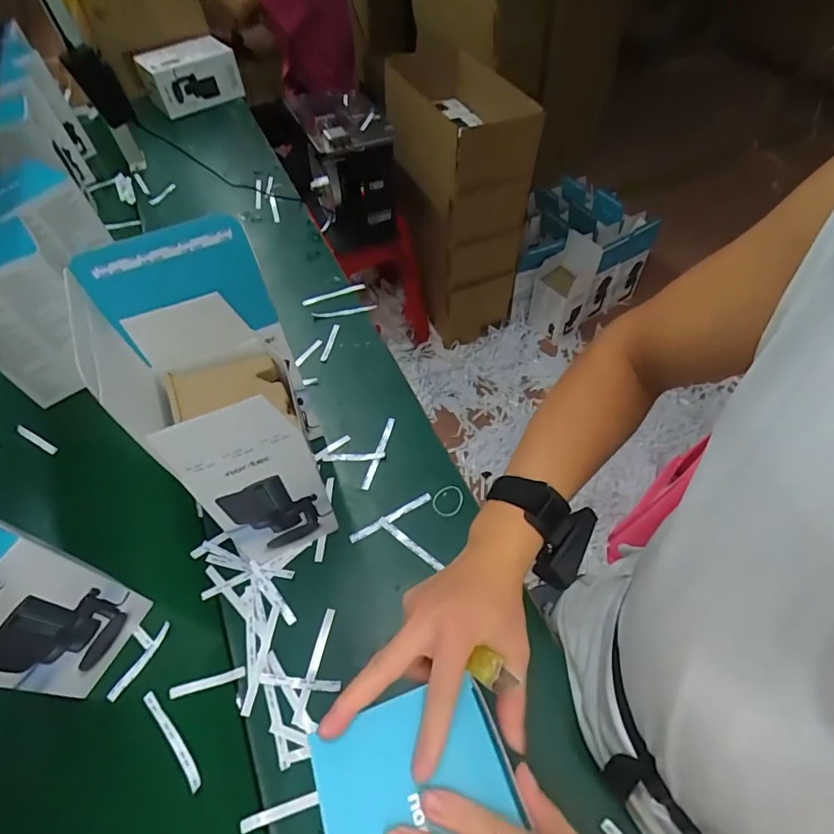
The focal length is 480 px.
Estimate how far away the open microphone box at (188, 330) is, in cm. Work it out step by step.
Edge pixels: (143, 233), (260, 563)
Real size ≈ 37.0 cm
Size in pixels = √((260 − 143)² + (563 − 233)²) = 350 px
Distance = focal length × real size ÷ size in pixels = 480 × 37.0 ÷ 350 = 50.7 cm
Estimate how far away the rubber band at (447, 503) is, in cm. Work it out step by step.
Edge pixels: (431, 501), (464, 501)
Real size ≈ 4.4 cm
Size in pixels = 464 − 431 = 33 px
Distance = focal length × real size ÷ size in pixels = 480 × 4.4 ÷ 33 = 64.0 cm
